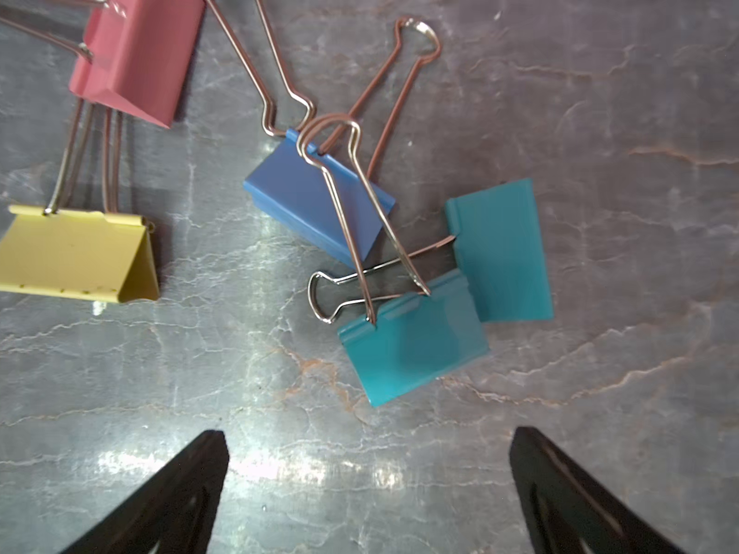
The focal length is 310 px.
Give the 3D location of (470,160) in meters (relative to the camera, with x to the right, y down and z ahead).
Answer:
(0.044, -0.048, 0.136)

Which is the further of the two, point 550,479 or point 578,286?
point 578,286

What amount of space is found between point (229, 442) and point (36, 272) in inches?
3.80

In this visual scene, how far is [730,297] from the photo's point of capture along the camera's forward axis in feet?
0.486

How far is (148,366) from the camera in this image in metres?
0.136

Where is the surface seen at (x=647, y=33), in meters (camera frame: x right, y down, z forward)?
(0.121, -0.099, 0.135)

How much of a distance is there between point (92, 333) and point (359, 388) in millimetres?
119

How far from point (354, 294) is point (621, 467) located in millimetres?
151

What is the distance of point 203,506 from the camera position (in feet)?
0.285

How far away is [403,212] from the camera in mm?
137

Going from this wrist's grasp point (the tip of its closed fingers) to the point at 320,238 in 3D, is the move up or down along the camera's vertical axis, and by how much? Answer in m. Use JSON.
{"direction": "up", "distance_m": 0.063}

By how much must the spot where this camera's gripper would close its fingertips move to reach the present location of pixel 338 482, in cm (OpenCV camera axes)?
(-1.4, 4.0, 5.0)

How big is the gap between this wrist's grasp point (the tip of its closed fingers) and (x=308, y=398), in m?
0.053

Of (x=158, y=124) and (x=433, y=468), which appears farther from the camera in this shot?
(x=433, y=468)

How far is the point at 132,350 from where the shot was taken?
13.6cm

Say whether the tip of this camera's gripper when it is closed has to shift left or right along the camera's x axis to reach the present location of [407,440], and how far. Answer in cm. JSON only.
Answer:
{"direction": "right", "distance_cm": 1.8}

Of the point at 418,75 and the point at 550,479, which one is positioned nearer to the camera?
the point at 550,479

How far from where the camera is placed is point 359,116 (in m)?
0.132

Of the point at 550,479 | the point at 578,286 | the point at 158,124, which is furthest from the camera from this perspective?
the point at 578,286

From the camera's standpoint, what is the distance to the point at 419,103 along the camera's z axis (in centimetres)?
13.3

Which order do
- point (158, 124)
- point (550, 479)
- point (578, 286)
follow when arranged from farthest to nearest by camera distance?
1. point (578, 286)
2. point (158, 124)
3. point (550, 479)

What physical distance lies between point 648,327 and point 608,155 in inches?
3.01

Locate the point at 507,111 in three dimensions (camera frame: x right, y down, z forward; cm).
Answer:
(6.0, -6.7, 13.5)

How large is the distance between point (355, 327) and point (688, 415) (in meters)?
0.169

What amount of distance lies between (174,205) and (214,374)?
0.071m

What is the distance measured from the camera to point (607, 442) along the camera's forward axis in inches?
5.96

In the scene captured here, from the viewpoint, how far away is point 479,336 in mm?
120
